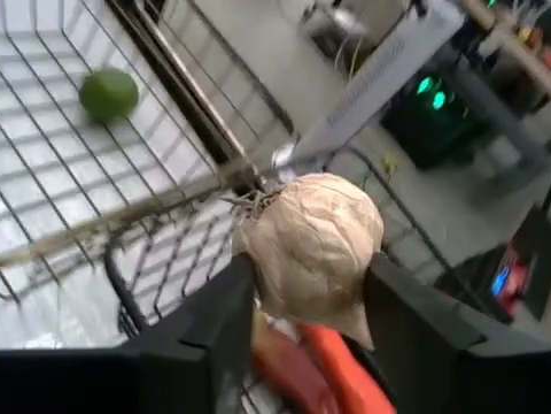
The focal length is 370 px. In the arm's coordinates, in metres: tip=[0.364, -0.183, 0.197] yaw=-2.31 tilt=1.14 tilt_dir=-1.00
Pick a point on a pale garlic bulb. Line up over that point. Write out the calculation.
Pale garlic bulb: at (310, 248)
Going straight down, the gripper lands at: (306, 271)
Error right in the picture ≈ -0.007 m
Error up in the picture ≈ -0.001 m
Picture right, in the arm's axes = (cos(yaw), sin(yaw)) = (cos(-2.31), sin(-2.31)) = (-0.674, -0.739)
Picture up, in the arm's axes = (-sin(yaw), cos(yaw)) = (0.739, -0.674)
Move = error right × picture right + error up × picture up = -0.007 × (-0.674, -0.739) + (-0.001) × (0.739, -0.674) = (0.004, 0.006) m
Target = tip + move = (0.364, -0.183) + (0.004, 0.006) = (0.368, -0.177) m
Distance to move = √(0.004² + 0.006²) = 0.007 m
Lined up before the move (within 0.02 m)? 0.007 < 0.02, so yes
